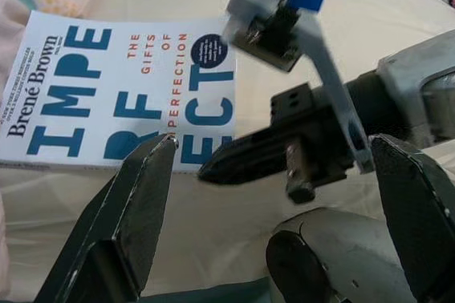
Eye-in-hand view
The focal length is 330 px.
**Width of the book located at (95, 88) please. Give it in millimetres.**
193 millimetres.

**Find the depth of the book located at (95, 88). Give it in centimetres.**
29.1 centimetres.

